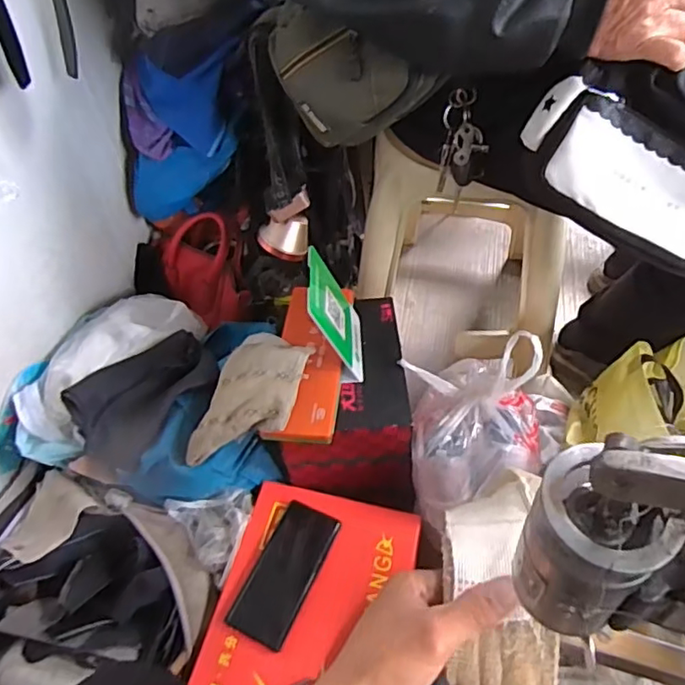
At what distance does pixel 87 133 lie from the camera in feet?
2.751

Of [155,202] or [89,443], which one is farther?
[155,202]

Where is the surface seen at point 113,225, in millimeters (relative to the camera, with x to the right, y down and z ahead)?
(-363, -186, 923)

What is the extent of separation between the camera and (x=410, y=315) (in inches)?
42.73

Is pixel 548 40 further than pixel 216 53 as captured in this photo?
No

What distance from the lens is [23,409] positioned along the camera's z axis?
757 millimetres

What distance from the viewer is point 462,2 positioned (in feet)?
1.446

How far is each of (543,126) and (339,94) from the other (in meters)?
0.207

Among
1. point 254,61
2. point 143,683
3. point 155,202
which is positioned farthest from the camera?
point 155,202

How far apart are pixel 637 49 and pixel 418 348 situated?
649mm

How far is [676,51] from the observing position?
449 millimetres

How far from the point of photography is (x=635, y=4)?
0.440 m

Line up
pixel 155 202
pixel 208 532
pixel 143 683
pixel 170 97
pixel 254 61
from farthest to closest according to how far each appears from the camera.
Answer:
pixel 155 202, pixel 170 97, pixel 208 532, pixel 254 61, pixel 143 683

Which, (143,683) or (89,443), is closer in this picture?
(143,683)

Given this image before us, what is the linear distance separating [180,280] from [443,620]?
2.550 ft

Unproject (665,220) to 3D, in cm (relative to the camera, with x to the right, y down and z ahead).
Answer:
(29.8, -11.3, 52.8)

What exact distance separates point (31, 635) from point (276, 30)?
0.702 m

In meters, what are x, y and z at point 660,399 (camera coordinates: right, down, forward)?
(0.387, 0.069, 0.711)

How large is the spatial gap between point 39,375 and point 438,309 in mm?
671

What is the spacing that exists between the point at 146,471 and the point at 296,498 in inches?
7.38

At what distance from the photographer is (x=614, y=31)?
0.457 m

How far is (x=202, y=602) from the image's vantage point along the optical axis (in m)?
0.697

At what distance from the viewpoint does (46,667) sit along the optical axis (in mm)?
628
